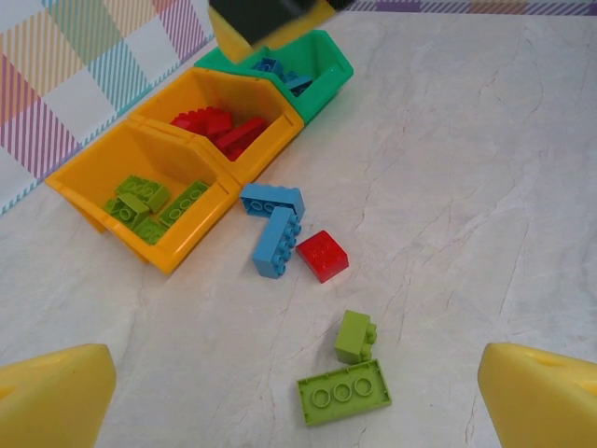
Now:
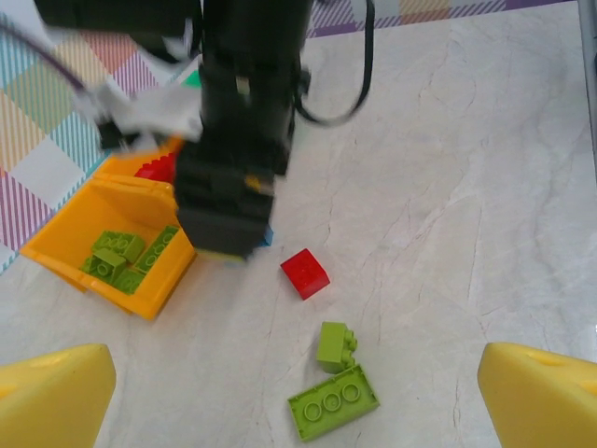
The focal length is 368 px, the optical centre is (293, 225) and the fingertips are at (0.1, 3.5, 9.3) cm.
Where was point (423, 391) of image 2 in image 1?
[438, 399]
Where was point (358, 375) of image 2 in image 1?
[374, 370]
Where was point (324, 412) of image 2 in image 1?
[332, 400]
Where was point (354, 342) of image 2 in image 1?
[375, 336]
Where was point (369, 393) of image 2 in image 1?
[383, 391]
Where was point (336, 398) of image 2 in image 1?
[347, 388]
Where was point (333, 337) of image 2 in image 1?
[355, 327]
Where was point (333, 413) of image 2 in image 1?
[341, 404]
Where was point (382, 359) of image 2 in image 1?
[400, 359]
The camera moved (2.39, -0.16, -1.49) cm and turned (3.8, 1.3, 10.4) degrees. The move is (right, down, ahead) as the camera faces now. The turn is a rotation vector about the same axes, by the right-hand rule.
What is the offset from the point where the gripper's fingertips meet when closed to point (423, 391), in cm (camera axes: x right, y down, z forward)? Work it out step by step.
Same point in image 1: (438, 399)
Lens distortion: small
With the camera's turn undone = (438, 399) rotated by (-3.8, -1.3, -10.4) degrees = (465, 398)
Parallax in x = 465 - 423 = 42 px
Pixels from centre = 465 - 293 = 172 px
Depth = (focal length · move right - pixels from centre · move ahead) / parallax = (368 · 2.39 - 172 · (-1.49)) / 42 = (879.52 - (-256.28)) / 42 = 1135.8 / 42 = 27.0 cm
Right of the camera ≈ 9.8 cm
Down from the camera ≈ 12.4 cm
From the fingertips = (right, down, depth) - fingertips = (9.8, 12.4, 27.0) - (0.1, 3.5, 9.3) = (9.7, 8.9, 17.7) cm
Between the fingers? no
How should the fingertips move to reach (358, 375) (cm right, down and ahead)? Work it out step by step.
Same point in image 1: (374, 370)
Lens distortion: small
With the camera's turn undone = (374, 370) rotated by (-3.8, -1.3, -10.4) degrees = (395, 381)
Parallax in x = 395 - 358 = 37 px
Pixels from centre = 395 - 293 = 102 px
Depth = (focal length · move right - pixels from centre · move ahead) / parallax = (368 · 2.39 - 102 · (-1.49)) / 37 = (879.52 - (-151.98)) / 37 = 1031.5 / 37 = 27.9 cm
Right of the camera ≈ 5.0 cm
Down from the camera ≈ 11.5 cm
From the fingertips = (right, down, depth) - fingertips = (5.0, 11.5, 27.9) - (0.1, 3.5, 9.3) = (4.9, 8.0, 18.6) cm
Between the fingers? no
